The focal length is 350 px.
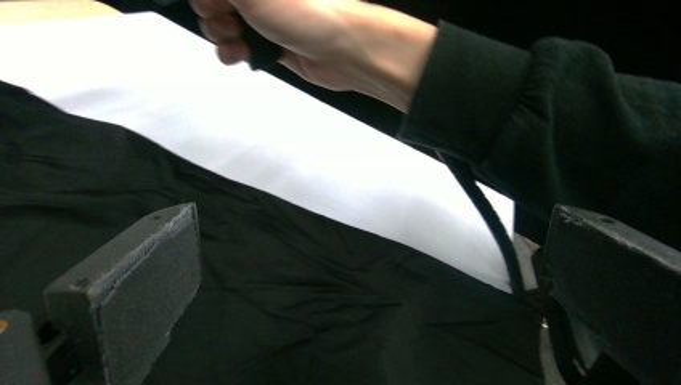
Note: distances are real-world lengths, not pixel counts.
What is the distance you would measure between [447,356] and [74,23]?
1.509 ft

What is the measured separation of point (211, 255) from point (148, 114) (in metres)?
0.156

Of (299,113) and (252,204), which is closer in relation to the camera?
(252,204)

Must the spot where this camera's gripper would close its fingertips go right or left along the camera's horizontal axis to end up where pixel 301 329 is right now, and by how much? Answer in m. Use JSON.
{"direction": "left", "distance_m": 0.031}

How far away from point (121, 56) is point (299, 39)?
0.246 m

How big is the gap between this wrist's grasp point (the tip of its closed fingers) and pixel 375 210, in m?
0.181

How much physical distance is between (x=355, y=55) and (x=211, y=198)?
0.421 feet

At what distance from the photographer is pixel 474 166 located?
0.211 m

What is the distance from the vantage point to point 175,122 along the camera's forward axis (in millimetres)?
289

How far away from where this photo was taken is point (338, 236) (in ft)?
0.823

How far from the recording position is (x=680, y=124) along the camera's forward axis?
17.0 cm

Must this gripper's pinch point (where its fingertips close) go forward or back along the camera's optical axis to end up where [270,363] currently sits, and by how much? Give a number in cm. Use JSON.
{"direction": "forward", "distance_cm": 5.9}

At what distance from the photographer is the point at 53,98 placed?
0.860 ft

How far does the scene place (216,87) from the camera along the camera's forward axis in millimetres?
354

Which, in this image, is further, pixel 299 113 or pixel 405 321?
pixel 299 113

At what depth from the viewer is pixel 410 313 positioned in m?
0.223

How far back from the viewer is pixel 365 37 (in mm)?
192

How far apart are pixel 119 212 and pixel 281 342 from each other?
0.396 ft

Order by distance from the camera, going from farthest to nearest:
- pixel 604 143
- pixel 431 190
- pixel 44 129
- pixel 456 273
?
pixel 431 190 > pixel 456 273 > pixel 44 129 > pixel 604 143

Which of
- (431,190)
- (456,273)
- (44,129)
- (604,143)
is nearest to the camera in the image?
(604,143)

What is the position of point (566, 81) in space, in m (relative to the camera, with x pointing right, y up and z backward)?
(0.118, 0.057, -0.179)

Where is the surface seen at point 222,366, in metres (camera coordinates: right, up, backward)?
(-0.055, -0.082, -0.163)

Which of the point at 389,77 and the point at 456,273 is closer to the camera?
the point at 389,77

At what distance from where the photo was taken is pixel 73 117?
0.228 metres

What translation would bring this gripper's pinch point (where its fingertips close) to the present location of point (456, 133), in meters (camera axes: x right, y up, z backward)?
(0.056, 0.039, -0.083)

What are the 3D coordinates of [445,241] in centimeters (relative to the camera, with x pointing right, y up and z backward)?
(9.0, -4.2, -29.4)

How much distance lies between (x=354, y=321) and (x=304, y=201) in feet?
0.336
